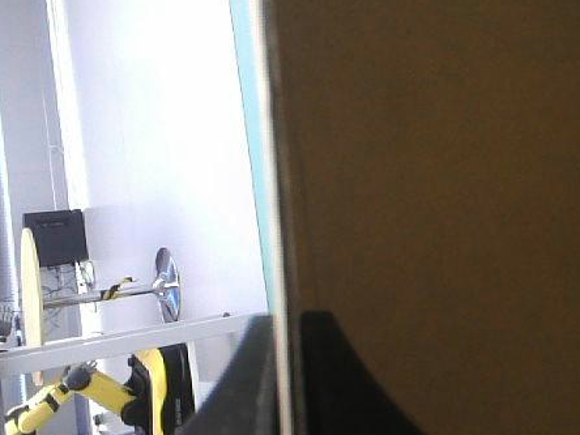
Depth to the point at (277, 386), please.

Approximately 9.2cm

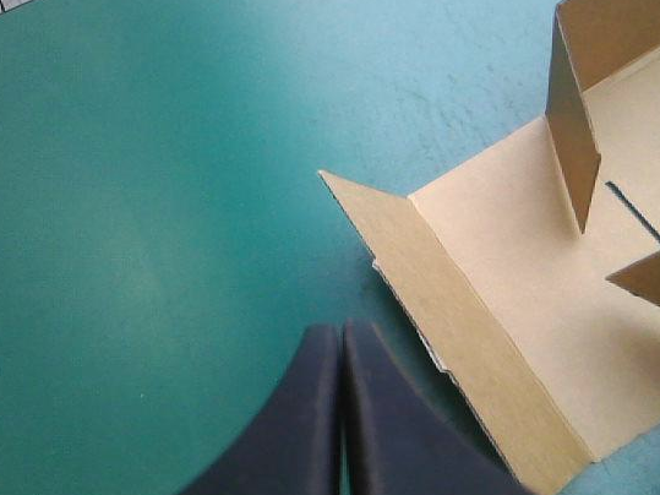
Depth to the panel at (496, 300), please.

Approximately 35.4cm

